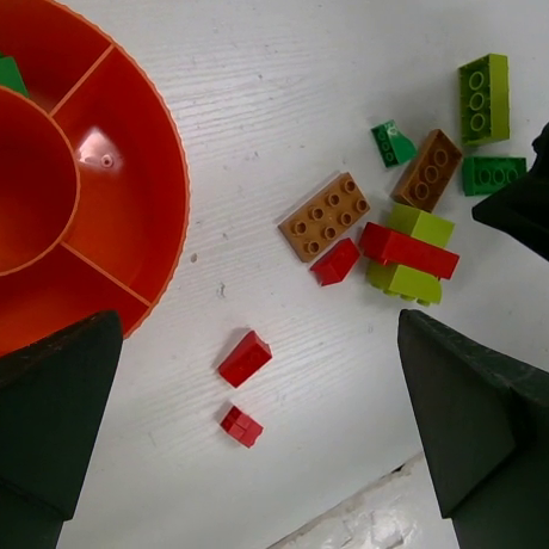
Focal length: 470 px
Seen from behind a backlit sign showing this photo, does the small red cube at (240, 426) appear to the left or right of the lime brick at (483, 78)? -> Right.
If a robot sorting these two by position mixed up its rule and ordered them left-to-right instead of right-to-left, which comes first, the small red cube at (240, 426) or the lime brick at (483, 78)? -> The small red cube.
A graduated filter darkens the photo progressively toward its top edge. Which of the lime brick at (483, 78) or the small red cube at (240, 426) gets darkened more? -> The lime brick.
